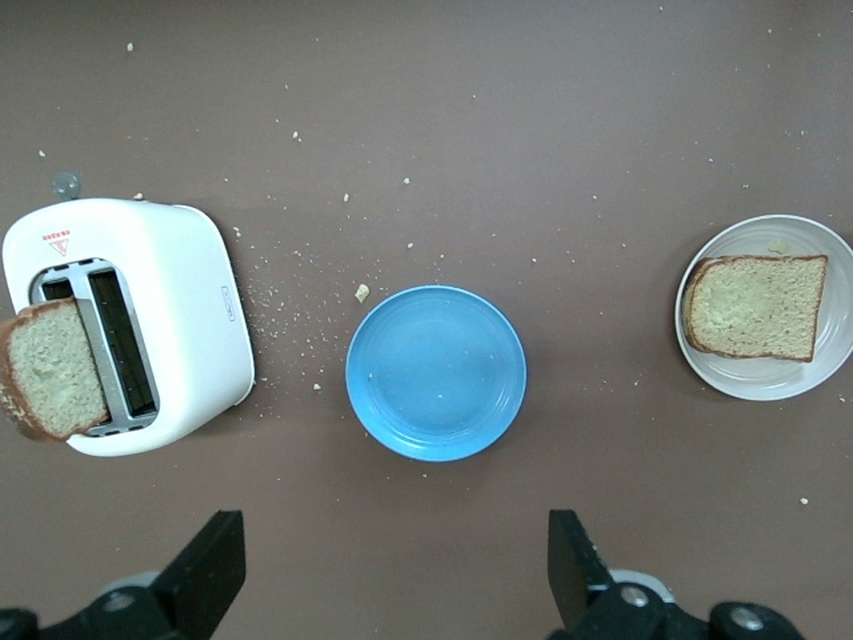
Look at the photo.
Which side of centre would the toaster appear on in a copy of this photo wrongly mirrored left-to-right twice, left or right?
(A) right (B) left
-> (B) left
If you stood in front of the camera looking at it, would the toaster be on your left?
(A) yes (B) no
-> (B) no
